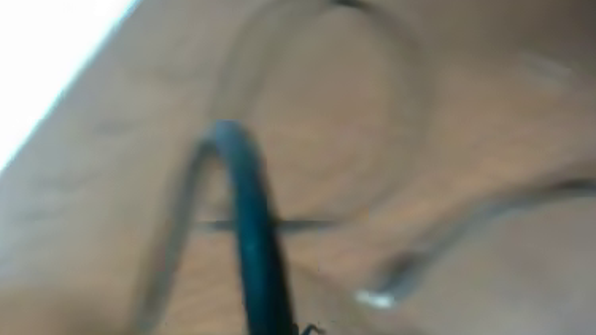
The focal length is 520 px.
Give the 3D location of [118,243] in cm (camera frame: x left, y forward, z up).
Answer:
(17.3, 48.2, -7.3)

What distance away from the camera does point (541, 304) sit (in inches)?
10.19

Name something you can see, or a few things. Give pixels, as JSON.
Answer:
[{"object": "black cable", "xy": [242, 218]}]

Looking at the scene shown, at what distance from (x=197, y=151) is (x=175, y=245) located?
82 mm

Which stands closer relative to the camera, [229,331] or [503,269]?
[503,269]

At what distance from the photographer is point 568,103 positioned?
26.5 centimetres

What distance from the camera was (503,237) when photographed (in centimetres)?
27.4

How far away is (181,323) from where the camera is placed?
1.355 ft

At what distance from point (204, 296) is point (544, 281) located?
9.70 inches

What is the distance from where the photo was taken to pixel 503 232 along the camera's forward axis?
0.275 meters

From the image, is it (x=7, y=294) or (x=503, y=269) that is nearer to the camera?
(x=503, y=269)

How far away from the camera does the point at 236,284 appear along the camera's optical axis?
382 mm

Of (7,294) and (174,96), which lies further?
(7,294)

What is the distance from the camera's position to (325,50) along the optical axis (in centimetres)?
36.1

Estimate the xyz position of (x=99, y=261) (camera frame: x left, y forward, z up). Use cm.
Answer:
(19.9, 49.7, -9.3)

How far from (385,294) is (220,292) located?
140 mm

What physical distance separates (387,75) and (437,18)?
4.3cm

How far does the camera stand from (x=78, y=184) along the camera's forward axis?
53.7 centimetres
